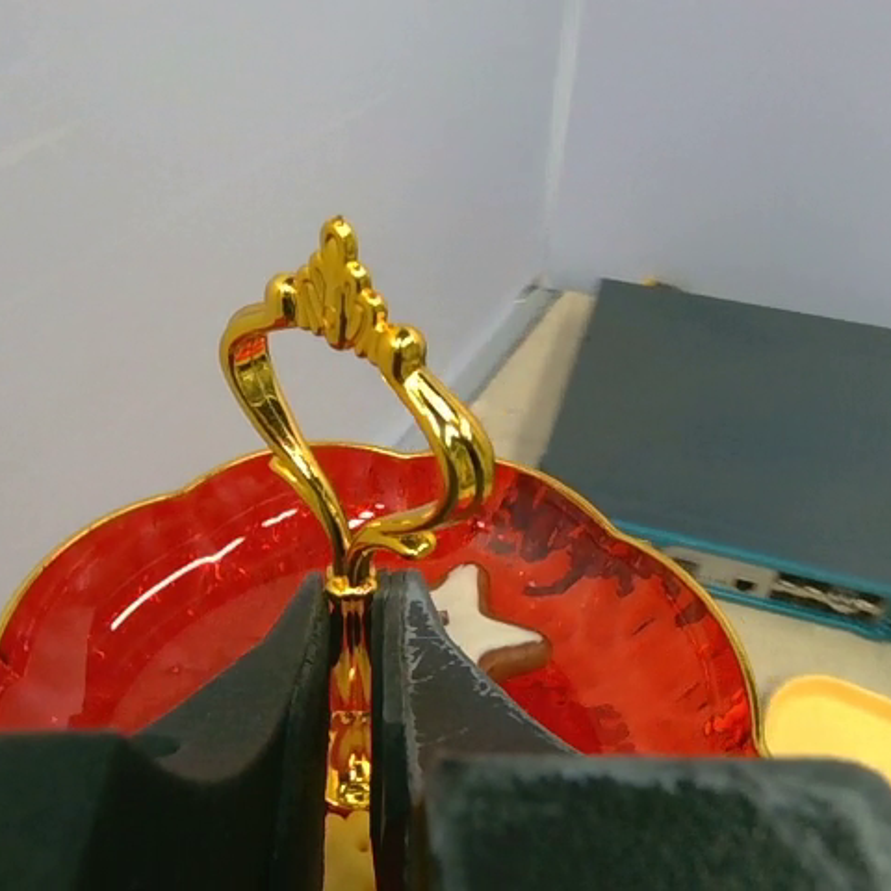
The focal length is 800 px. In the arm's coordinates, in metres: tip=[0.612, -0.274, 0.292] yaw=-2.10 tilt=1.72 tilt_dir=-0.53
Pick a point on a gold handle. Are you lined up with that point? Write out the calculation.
Gold handle: at (320, 301)
Going straight down, the gripper lands at: (369, 588)
Gap right in the image ~ -0.004 m
Gap up in the image ~ 0.000 m
Image right, in the arm's axes = (cos(yaw), sin(yaw)) = (cos(-2.10), sin(-2.10)) = (-0.505, -0.863)
Image up, in the arm's axes = (-sin(yaw), cos(yaw)) = (0.863, -0.505)
Move = gap right * image right + gap up * image up = -0.004 * (-0.505, -0.863) + 0.000 * (0.863, -0.505) = (0.002, 0.003) m
Goal = tip + move = (0.612, -0.274) + (0.002, 0.003) = (0.614, -0.271) m
Length of the move = sqrt(0.002**2 + 0.003**2) = 0.004 m
Lined up (within 0.02 m)? 0.004 < 0.02, so yes
